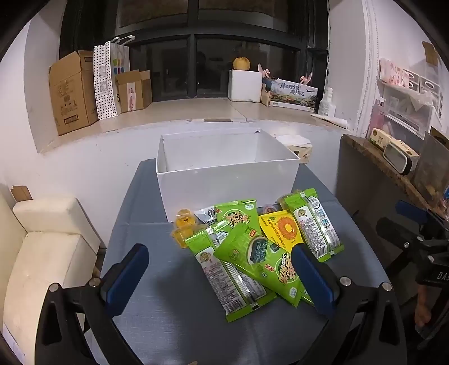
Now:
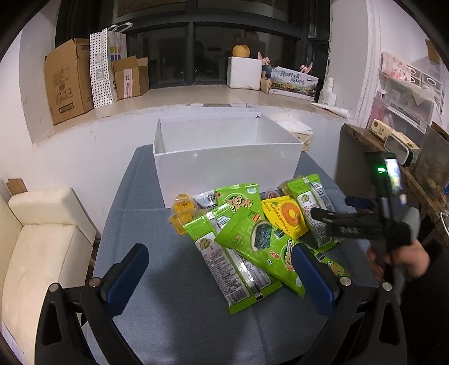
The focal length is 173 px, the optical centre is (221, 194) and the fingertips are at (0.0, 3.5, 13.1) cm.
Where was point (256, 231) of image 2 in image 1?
[252, 246]
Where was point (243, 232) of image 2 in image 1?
[240, 247]
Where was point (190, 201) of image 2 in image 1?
[192, 217]
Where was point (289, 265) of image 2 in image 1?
[283, 277]
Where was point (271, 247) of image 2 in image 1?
[266, 261]
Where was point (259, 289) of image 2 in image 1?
[255, 299]
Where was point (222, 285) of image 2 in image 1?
[220, 295]
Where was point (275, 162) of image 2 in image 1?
[273, 177]
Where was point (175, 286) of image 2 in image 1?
[176, 296]
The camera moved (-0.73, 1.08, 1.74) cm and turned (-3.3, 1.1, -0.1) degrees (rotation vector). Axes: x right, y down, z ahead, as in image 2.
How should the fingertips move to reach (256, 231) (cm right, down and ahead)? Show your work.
In image 1: (252, 246)
Lens distortion: small
With the camera's turn undone = (252, 246) rotated by (3.3, -1.1, 0.1) degrees = (248, 235)
Shift in x = 248 - 256 = -8 px, too small to triangulate
Estimated depth ≈ 23.1 cm
Right of the camera ≈ 4.8 cm
Down from the camera ≈ 5.1 cm
Offset = (right, down, depth) - fingertips = (4.8, 5.1, 23.1) - (0.0, 3.5, 13.1) = (4.8, 1.6, 10.0) cm
Between the fingers? no
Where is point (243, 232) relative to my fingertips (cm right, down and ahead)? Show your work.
In image 1: (240, 247)
Lens distortion: small
With the camera's turn undone = (240, 247) rotated by (3.3, -1.1, 0.1) degrees = (236, 236)
Shift in x = 236 - 243 = -7 px, too small to triangulate
Estimated depth ≈ 22.4 cm
Right of the camera ≈ 2.9 cm
Down from the camera ≈ 5.1 cm
Offset = (right, down, depth) - fingertips = (2.9, 5.1, 22.4) - (0.0, 3.5, 13.1) = (2.9, 1.6, 9.3) cm
Between the fingers? no
